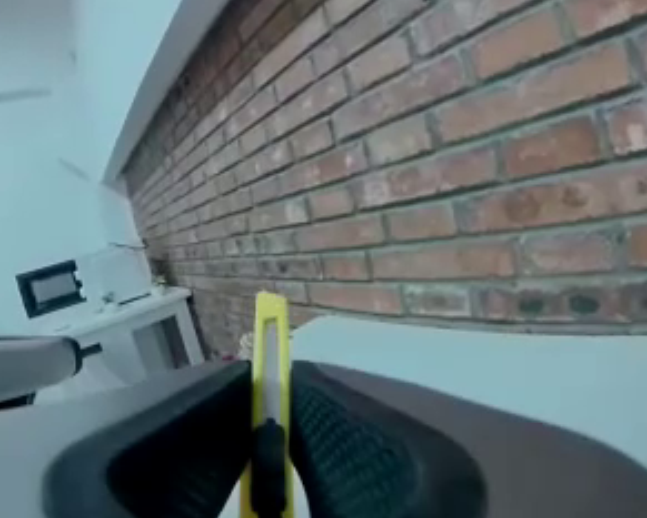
Q1. Camera-to-spot at column 588, row 218 range?
A1. 31.3 centimeters or so.

Q2. Estimate how far from the lens the spot at column 163, row 132 is.
A2. 109.0 centimeters from the camera.

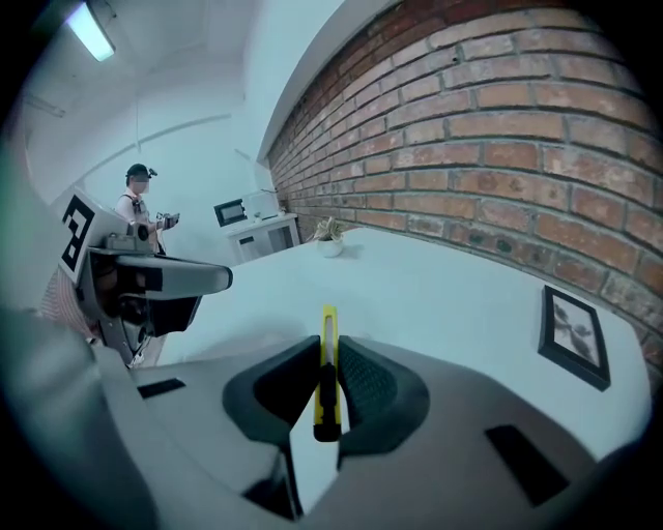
Q3. Camera-to-spot at column 349, row 295 range?
A3. 23.6 centimeters or so.

Q4. Estimate how far from the lens the spot at column 277, row 203 is.
A4. 126.7 centimeters from the camera.

